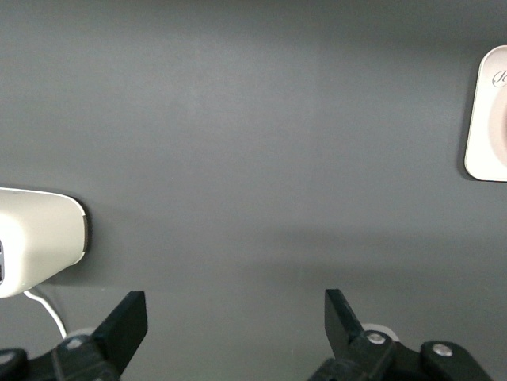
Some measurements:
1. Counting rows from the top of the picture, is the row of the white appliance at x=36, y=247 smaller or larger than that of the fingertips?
smaller
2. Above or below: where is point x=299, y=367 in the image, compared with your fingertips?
below
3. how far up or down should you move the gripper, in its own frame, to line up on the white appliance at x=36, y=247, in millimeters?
down: 40 millimeters
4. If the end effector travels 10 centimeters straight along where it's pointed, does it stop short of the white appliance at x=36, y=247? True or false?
true
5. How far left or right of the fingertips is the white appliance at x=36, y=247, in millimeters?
left: 310 millimeters
